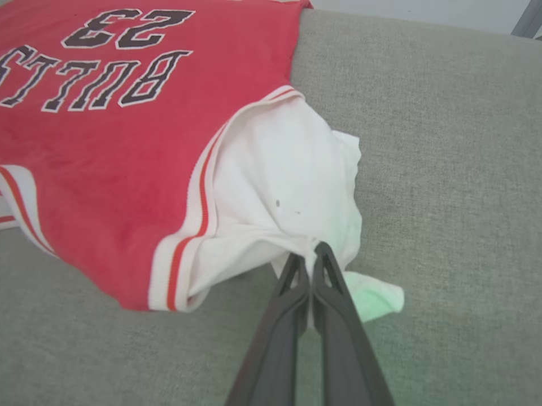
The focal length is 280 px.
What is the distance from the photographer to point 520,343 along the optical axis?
12.7 cm

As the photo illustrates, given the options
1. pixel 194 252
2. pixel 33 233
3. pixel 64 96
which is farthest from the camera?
pixel 64 96

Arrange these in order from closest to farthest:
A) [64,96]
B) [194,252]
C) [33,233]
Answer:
[194,252] → [33,233] → [64,96]

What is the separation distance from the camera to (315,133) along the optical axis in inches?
5.93

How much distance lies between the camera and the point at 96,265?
0.13 m

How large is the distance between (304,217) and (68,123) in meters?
0.17

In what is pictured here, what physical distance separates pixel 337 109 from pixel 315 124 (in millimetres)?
51

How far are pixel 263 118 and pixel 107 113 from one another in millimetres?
110

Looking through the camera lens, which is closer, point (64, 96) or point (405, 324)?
point (405, 324)

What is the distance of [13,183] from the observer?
0.16 meters

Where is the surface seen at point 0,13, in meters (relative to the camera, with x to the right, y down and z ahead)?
(-0.266, -0.186, 0.284)

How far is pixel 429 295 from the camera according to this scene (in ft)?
0.46

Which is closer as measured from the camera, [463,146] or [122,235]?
[122,235]

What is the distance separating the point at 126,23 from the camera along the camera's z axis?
0.25 metres

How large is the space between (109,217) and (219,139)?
6.7 centimetres

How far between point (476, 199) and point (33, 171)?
0.26 metres

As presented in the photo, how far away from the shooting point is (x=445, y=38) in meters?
0.23

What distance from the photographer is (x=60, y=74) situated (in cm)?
22.1

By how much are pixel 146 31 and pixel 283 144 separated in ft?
0.61

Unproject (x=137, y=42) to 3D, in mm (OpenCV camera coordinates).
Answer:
(-109, -132, 237)

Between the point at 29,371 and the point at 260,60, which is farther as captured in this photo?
the point at 260,60

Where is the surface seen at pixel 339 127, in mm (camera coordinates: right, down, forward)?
(47, -52, 188)

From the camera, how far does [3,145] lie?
187 millimetres
